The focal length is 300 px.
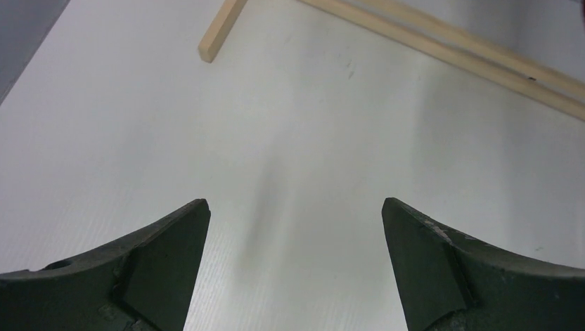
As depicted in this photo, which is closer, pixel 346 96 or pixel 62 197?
pixel 62 197

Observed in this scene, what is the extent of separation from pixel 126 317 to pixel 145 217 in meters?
0.238

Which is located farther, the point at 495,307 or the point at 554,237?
the point at 554,237

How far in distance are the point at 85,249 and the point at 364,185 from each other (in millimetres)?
280

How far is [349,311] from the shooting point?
0.293 meters

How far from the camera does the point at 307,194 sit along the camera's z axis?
0.320 meters

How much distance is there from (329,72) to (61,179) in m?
0.302

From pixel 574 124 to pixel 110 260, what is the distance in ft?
1.724

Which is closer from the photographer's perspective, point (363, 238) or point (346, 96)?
point (363, 238)

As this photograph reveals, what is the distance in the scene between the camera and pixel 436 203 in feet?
1.099

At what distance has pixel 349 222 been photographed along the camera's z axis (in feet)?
1.041

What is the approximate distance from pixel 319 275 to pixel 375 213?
88 millimetres

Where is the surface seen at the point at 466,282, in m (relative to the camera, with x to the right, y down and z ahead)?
(0.044, 0.030, 0.075)

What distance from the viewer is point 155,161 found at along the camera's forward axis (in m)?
0.310

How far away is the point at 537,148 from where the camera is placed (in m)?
0.371

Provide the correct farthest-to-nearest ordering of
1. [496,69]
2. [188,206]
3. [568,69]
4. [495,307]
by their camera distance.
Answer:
[568,69] > [496,69] > [188,206] > [495,307]

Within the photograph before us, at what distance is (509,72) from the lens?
37.1 centimetres

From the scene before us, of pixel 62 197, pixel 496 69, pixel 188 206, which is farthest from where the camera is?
pixel 496 69

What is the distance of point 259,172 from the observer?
320mm

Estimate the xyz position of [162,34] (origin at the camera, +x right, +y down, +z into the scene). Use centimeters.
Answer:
(-14.9, -15.0, 35.0)

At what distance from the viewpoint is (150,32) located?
0.349m

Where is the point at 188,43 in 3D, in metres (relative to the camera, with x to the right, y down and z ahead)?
(-0.120, -0.140, 0.350)

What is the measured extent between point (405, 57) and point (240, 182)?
0.855 feet
